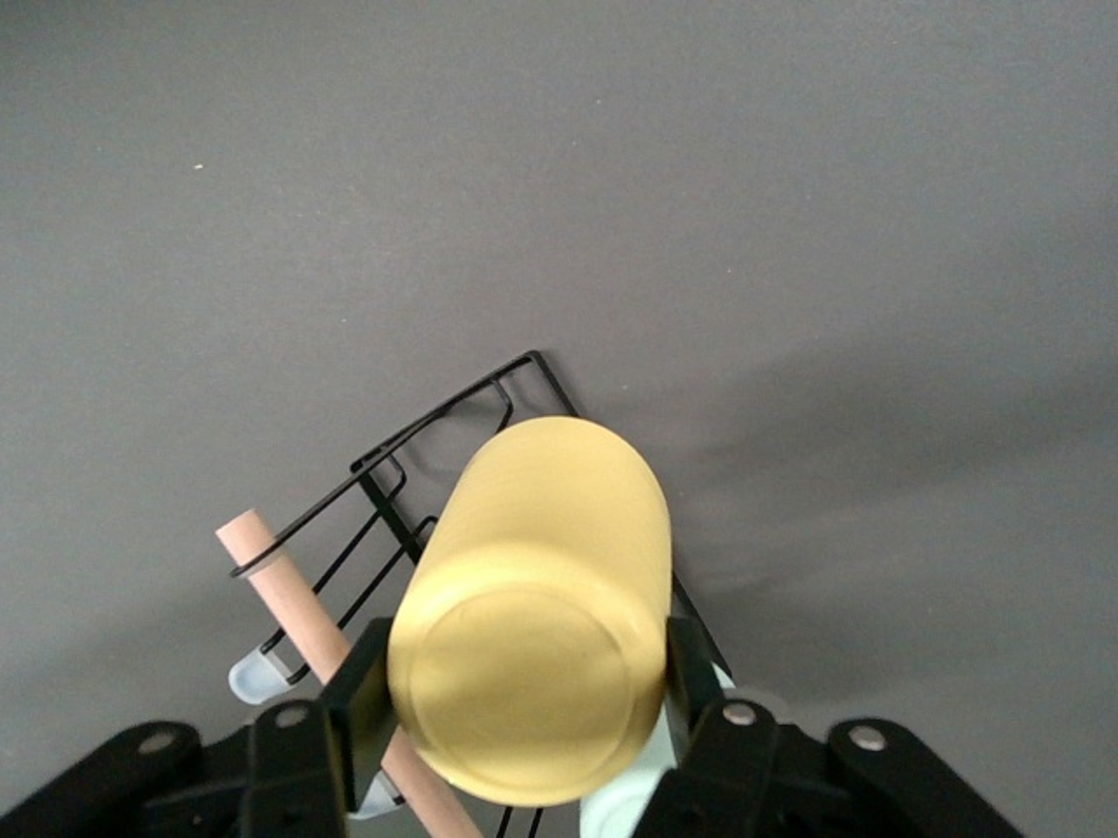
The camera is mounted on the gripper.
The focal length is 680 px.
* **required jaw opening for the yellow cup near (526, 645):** 5 cm
